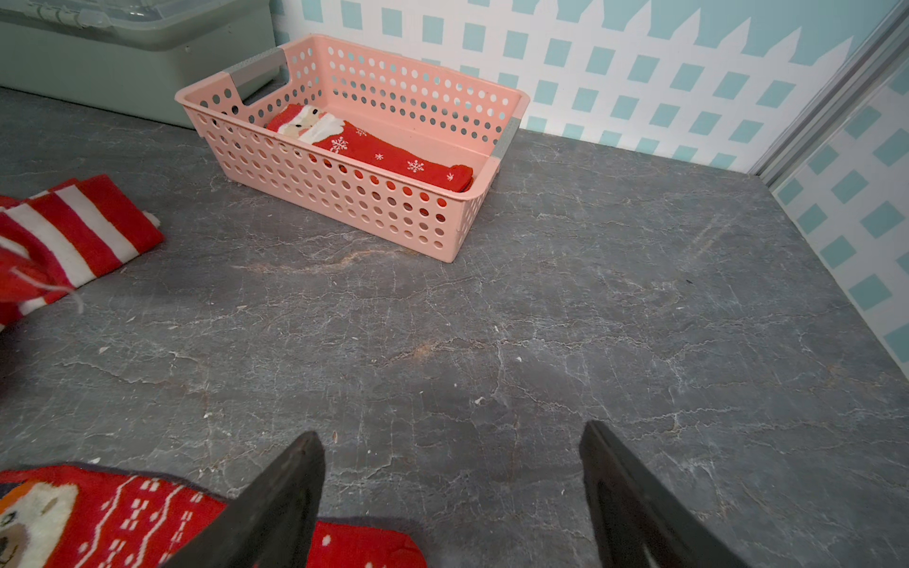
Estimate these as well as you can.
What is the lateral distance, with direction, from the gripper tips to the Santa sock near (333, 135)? Roughly 13.9cm left for the Santa sock near (333, 135).
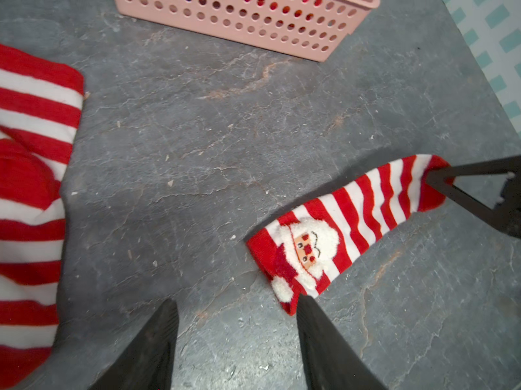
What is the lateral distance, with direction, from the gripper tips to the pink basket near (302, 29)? Roughly 8.1cm right for the pink basket near (302, 29).
